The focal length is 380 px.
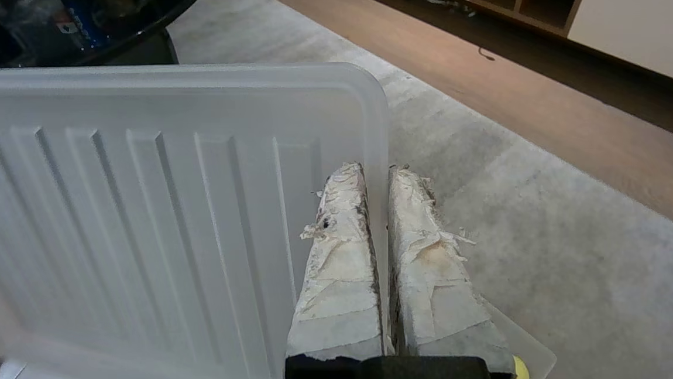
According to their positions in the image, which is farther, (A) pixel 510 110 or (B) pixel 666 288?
(A) pixel 510 110

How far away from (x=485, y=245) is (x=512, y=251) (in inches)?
2.28

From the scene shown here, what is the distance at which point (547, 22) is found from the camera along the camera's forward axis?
1.203m

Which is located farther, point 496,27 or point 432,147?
point 496,27

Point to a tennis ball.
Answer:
(519, 374)

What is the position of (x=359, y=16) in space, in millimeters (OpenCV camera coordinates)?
(96, -717, 1590)

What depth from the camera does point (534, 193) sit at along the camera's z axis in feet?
3.040

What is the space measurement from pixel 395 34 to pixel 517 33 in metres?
0.451

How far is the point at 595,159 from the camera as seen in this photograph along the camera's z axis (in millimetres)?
993

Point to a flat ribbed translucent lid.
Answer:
[143,209]

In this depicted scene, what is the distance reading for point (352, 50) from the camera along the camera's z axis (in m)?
1.419

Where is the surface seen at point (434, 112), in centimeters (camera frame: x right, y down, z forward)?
(29.7, -23.1, 115.1)

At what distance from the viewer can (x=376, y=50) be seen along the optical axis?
4.620 feet

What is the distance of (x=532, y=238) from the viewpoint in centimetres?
84.4

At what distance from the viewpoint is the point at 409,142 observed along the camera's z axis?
3.512 ft

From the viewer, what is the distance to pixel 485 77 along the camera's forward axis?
1.260 meters

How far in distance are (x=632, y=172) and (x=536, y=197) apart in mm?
280

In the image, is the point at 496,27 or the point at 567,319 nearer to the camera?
the point at 567,319

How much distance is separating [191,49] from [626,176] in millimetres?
1510

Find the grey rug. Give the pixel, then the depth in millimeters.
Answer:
(552,251), 821 millimeters
